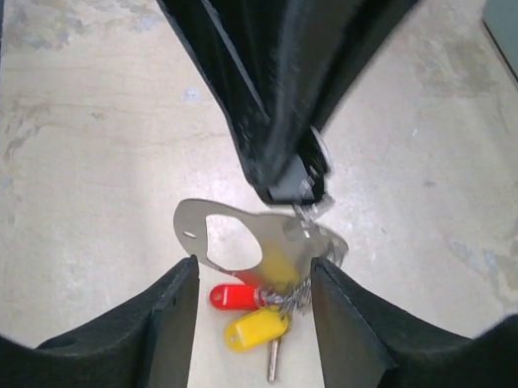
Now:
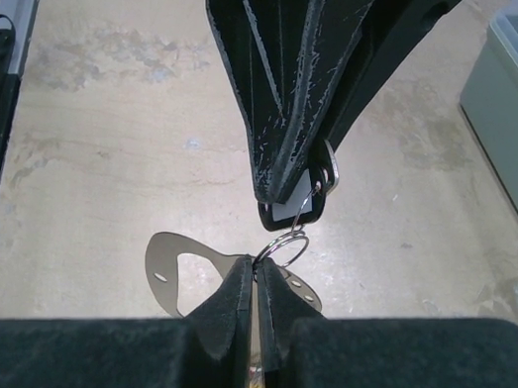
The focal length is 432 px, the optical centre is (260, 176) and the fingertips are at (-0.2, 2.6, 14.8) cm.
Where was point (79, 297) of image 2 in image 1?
[89, 268]
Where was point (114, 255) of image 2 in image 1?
[120, 221]
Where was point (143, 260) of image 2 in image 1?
[150, 224]
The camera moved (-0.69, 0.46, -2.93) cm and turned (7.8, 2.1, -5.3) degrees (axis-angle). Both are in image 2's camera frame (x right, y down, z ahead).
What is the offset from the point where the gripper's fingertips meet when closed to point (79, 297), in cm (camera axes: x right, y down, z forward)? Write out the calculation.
Match in image 1: (89, 268)
Lens distortion: small
With the camera's turn undone = (89, 268) rotated by (-7.8, -2.1, 5.3) degrees = (53, 316)
Parallax in x = 53 - 79 = -26 px
Pixels from centre = 53 - 260 = -207 px
Depth = (focal length · move right - pixels from centre · move ahead) / parallax = (432 · (-0.69) - (-207) · (-2.93)) / (-26) = (-298.08 - 606.51) / (-26) = -904.59 / (-26) = 34.8 cm
Right of the camera ≈ -14.7 cm
Down from the camera ≈ 9.9 cm
Offset = (right, down, depth) - fingertips = (-14.7, 9.9, 34.8) - (-0.2, 2.6, 14.8) = (-14.5, 7.3, 20.0) cm
If I closed now, would that point be between the fingertips? no
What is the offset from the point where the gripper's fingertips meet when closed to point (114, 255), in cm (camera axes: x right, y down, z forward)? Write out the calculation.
Match in image 1: (120, 221)
Lens distortion: small
With the camera's turn undone = (120, 221) rotated by (-7.8, -2.1, 5.3) degrees = (92, 268)
Parallax in x = 92 - 114 = -22 px
Pixels from centre = 92 - 260 = -168 px
Depth = (focal length · move right - pixels from centre · move ahead) / parallax = (432 · (-0.69) - (-168) · (-2.93)) / (-22) = (-298.08 - 492.24) / (-22) = -790.32 / (-22) = 35.9 cm
Right of the camera ≈ -12.2 cm
Down from the camera ≈ 6.7 cm
Offset = (right, down, depth) - fingertips = (-12.2, 6.7, 35.9) - (-0.2, 2.6, 14.8) = (-12.0, 4.1, 21.1) cm
If I closed now, would that point be between the fingertips? no
